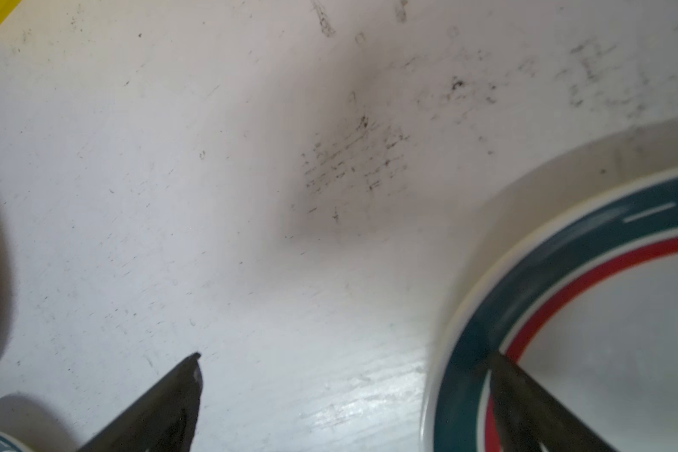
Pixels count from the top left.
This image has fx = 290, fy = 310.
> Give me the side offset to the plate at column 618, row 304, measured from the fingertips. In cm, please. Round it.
right 9 centimeters
